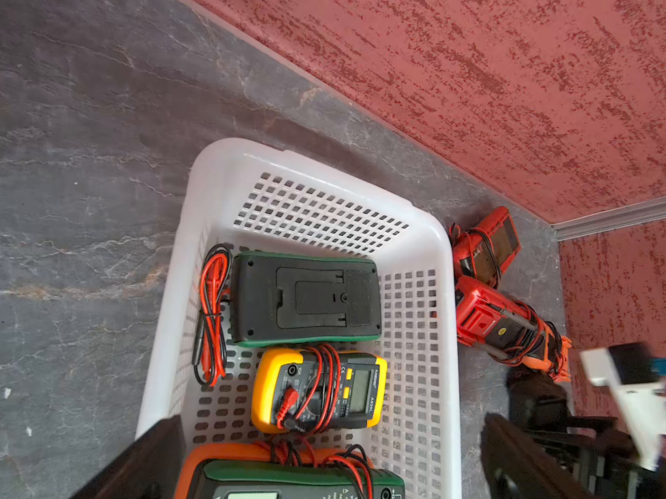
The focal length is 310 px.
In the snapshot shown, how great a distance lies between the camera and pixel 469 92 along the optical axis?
1.446 ft

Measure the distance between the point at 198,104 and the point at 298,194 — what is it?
0.501ft

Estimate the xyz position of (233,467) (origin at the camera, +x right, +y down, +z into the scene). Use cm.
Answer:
(-6.9, 14.1, 20.8)

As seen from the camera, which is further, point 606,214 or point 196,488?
point 606,214

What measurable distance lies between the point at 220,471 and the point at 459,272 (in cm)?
38.4

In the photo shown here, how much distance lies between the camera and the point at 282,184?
25.6 centimetres

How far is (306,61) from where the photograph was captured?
0.42 metres

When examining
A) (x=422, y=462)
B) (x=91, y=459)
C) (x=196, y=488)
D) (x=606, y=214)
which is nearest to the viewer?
(x=196, y=488)

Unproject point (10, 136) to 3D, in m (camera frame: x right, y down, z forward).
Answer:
(-0.245, -0.080, 0.232)

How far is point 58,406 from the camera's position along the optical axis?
8.54 inches

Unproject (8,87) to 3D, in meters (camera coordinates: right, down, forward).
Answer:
(-0.251, -0.117, 0.238)

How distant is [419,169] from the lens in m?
0.50

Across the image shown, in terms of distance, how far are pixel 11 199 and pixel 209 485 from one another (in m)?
0.24

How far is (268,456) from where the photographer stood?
0.802 ft

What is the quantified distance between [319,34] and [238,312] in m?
0.33

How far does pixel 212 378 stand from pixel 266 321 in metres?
0.06

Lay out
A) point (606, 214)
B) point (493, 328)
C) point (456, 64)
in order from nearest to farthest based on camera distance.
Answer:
1. point (456, 64)
2. point (493, 328)
3. point (606, 214)

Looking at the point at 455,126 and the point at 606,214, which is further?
the point at 606,214

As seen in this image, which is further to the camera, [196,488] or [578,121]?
[578,121]

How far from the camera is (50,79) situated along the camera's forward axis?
0.832ft

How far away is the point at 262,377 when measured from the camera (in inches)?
10.04

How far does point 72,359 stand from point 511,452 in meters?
0.28

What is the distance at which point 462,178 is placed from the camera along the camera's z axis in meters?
0.56
